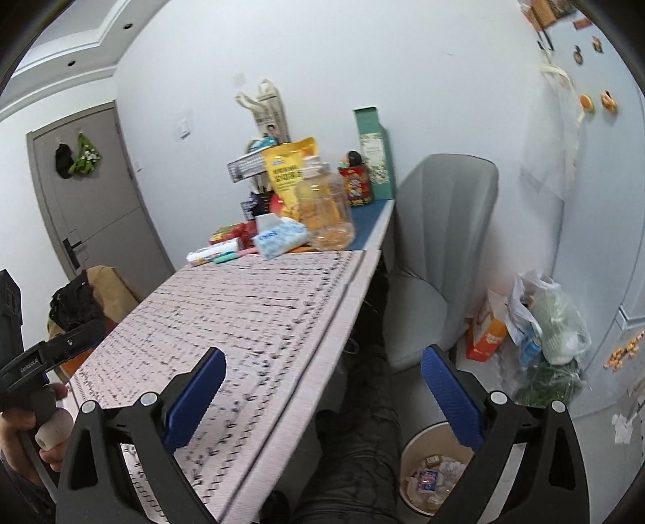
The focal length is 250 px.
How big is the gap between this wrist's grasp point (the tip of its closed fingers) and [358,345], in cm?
52.1

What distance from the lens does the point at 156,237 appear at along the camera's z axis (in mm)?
1752

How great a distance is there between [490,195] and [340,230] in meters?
0.383

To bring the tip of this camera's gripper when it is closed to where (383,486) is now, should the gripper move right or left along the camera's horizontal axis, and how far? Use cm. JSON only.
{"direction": "right", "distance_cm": 9.5}

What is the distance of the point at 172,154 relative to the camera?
1.227 meters

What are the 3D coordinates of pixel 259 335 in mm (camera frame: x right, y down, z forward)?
(-108, 100, 404)

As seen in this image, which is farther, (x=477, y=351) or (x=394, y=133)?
(x=477, y=351)

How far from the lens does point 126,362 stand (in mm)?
406

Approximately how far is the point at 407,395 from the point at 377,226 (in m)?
0.731

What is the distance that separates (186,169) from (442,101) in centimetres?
140.1

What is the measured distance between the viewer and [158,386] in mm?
334

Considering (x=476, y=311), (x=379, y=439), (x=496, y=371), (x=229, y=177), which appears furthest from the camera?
(x=229, y=177)

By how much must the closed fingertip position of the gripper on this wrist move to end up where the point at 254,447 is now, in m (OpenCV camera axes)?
(-0.079, 0.161, 0.100)

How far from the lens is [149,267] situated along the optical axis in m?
1.714

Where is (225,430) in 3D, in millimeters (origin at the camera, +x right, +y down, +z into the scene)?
(-122, 195, 253)

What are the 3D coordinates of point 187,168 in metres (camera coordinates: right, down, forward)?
(-0.829, -0.665, 1.252)

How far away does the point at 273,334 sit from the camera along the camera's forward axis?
15.62 inches

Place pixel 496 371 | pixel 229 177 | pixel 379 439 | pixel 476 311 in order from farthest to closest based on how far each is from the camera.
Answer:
1. pixel 229 177
2. pixel 476 311
3. pixel 496 371
4. pixel 379 439

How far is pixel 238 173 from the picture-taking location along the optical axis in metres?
0.975

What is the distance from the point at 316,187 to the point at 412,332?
49.2 cm

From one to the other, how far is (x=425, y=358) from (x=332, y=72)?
3.377 ft

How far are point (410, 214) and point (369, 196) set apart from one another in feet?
0.537

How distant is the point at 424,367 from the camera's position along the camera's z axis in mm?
108

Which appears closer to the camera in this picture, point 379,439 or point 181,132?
point 379,439

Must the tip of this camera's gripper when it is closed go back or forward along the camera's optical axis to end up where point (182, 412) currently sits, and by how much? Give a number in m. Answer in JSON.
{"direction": "back", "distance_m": 0.063}

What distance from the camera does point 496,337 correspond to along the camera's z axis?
2.763ft
